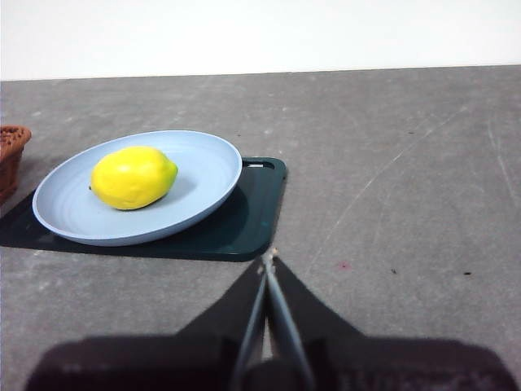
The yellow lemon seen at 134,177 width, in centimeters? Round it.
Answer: 7 cm
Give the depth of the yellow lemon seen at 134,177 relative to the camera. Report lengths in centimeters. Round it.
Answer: 33 cm
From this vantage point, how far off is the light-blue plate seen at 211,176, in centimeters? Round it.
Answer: 39 cm
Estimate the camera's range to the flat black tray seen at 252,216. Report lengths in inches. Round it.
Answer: 13 in
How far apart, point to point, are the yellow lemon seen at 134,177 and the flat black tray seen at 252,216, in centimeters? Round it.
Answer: 11 cm
